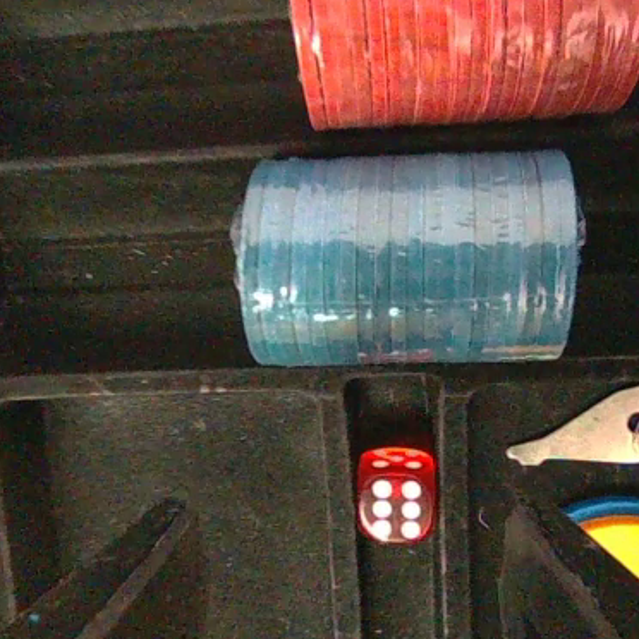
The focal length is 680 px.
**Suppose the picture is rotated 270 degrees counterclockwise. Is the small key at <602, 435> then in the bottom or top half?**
bottom

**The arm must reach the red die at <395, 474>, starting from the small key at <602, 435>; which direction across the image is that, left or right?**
left

